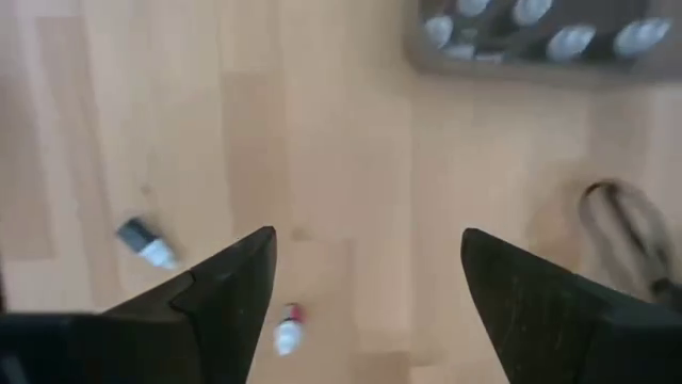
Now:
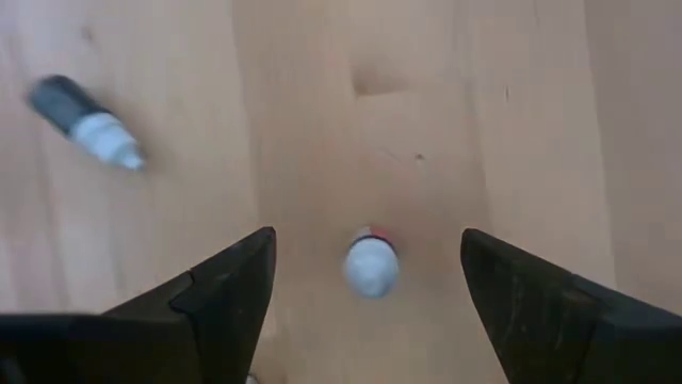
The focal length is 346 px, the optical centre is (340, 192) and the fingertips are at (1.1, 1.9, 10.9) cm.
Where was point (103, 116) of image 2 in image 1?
[156, 242]
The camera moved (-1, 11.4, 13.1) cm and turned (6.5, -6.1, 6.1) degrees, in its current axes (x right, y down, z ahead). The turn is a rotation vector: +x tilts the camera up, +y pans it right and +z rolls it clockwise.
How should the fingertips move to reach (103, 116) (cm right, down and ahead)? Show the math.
In image 1: (156, 242)
Lens distortion: small
Corrected for the turn = (156, 242) rotated by (-6.5, 6.1, -6.1) degrees = (205, 297)
Parallax in y = 297 − 116 = 181 px
Pixels from centre = 297 − 192 = 105 px
Depth = (focal length × move down − pixels from centre × move ahead) / parallax = (346 × 11.4 − 105 × 13.1) / 181 = (3944.4 − 1375.5) / 181 = 2568.9 / 181 = 14.2 cm
Right of the camera = (x − centre x) × depth / focal length = (103 − 340) × 14.2 / 346 = -9.7 cm
Down from the camera = (y − centre y) × depth / focal length = (116 − 192) × 14.2 / 346 = -3.1 cm
Offset = (right, down, depth) − fingertips = (-9.7, -3.1, 14.2) − (1.1, 1.9, 10.9) = (-10.8, -5.0, 3.3) cm
If I closed now, would that point be between the fingertips? no
